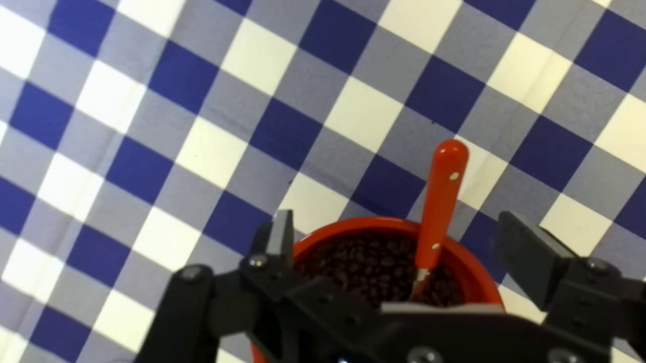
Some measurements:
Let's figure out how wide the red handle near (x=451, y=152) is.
1.6 centimetres.

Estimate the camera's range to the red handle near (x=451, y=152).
17.5 centimetres.

